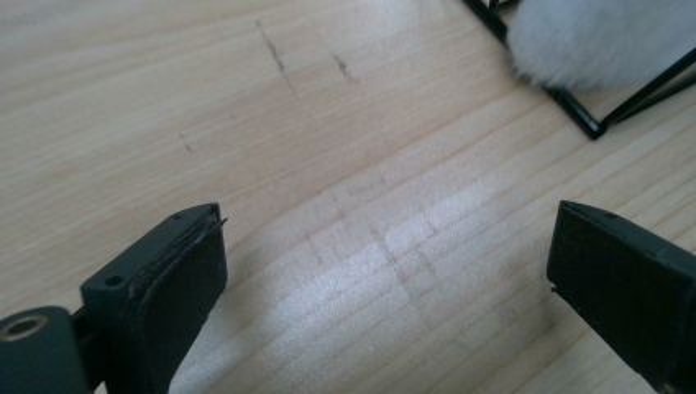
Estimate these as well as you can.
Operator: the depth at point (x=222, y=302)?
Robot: 10.5cm
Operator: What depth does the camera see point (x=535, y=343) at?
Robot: 9.8cm
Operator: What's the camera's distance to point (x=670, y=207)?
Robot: 11.2cm
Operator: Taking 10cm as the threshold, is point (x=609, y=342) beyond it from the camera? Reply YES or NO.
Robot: NO
